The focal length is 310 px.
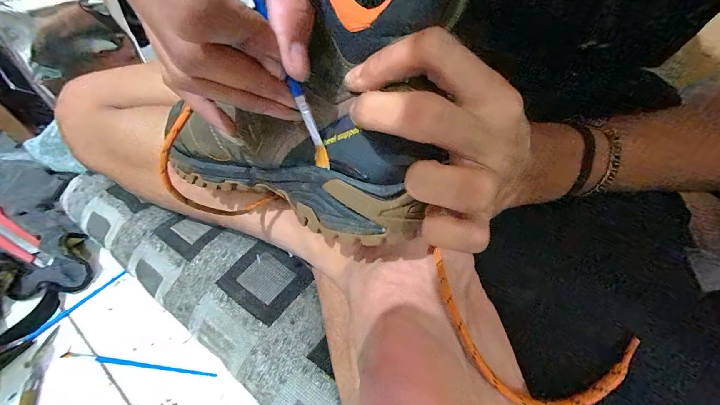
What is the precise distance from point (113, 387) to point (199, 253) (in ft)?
0.461

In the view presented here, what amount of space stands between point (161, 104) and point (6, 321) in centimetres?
30.0

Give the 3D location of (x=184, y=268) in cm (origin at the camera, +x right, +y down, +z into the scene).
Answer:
(-17.8, 6.6, 31.3)

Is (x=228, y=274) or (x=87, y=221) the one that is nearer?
(x=228, y=274)

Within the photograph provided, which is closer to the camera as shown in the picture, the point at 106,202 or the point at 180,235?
the point at 180,235

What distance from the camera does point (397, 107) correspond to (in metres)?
0.121

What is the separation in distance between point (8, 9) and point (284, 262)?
52.4cm

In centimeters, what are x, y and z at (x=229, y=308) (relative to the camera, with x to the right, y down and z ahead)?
(-11.9, 9.6, 28.1)

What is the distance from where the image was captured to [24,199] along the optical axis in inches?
16.40

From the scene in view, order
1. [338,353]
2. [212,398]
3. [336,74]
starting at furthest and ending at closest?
[212,398] → [338,353] → [336,74]

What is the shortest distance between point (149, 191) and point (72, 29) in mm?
378

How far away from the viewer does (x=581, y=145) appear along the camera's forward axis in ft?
0.643

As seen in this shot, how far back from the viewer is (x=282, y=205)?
0.872 ft

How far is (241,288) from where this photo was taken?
290 millimetres

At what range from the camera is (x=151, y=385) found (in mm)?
288

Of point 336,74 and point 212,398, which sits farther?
point 212,398

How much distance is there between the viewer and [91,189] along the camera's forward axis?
392 mm

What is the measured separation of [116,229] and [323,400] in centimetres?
30.2

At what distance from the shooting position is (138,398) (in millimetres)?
282

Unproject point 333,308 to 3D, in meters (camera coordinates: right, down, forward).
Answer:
(-0.022, 0.088, 0.256)

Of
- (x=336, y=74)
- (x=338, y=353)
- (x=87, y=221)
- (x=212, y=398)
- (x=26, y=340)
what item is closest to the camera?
(x=336, y=74)

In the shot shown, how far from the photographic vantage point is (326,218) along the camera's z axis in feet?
0.572

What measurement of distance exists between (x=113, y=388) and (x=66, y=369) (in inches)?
2.28
